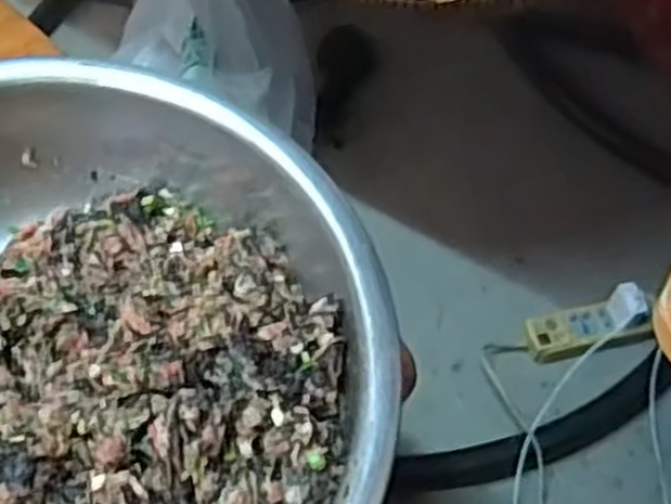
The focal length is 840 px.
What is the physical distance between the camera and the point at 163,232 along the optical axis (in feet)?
1.83

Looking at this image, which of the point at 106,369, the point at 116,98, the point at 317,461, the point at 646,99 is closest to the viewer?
the point at 317,461

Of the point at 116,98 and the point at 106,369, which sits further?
the point at 116,98

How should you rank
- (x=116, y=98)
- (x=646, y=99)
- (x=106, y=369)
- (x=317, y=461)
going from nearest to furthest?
(x=317, y=461) < (x=106, y=369) < (x=116, y=98) < (x=646, y=99)

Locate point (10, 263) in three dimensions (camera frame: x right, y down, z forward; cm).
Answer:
(-22.1, 0.7, 56.3)

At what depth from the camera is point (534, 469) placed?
1040 millimetres

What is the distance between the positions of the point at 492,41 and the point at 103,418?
1.18 m

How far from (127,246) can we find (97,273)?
2.7 centimetres

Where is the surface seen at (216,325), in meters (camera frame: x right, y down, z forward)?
(-0.065, 0.039, 0.460)

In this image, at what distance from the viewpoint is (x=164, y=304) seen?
48.3 cm

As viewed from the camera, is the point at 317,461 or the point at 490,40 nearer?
the point at 317,461

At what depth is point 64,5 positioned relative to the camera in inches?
57.84

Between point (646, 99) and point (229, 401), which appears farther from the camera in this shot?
point (646, 99)

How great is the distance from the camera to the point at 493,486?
1.04 m

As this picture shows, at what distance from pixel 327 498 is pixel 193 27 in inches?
36.38

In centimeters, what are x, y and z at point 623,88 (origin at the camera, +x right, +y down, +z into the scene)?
(49.1, -28.2, 144.9)

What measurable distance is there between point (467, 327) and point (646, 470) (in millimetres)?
277

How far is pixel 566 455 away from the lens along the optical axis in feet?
3.57

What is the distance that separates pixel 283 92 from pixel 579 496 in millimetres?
672

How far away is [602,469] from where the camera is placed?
1069 millimetres

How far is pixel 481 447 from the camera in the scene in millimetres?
1045

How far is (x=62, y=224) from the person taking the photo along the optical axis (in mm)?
580

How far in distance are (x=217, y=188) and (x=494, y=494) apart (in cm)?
60.2
